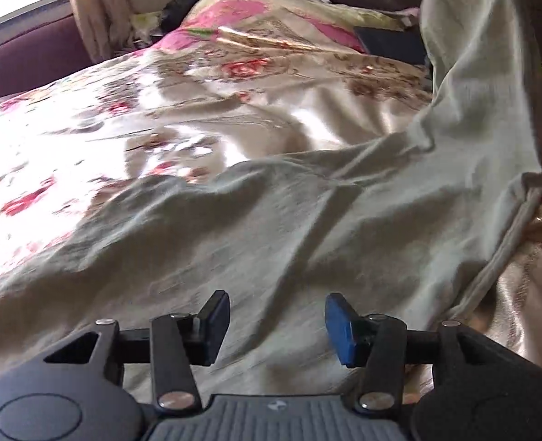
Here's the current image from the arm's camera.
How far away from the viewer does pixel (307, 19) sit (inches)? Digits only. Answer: 27.6
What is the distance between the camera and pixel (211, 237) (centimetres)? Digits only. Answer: 20.7
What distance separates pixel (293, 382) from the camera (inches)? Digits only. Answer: 5.4
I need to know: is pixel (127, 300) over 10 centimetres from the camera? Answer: Yes.
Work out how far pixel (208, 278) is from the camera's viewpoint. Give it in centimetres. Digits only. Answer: 18.9
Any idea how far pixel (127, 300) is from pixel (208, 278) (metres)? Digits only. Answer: 0.052
